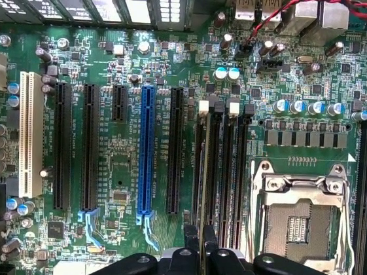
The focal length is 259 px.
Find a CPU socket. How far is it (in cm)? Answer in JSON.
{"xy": [303, 222], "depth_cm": 19.2}
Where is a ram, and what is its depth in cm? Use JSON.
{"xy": [207, 170], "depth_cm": 18.7}
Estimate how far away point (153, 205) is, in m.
0.192
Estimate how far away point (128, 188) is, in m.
0.191
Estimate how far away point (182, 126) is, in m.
0.186
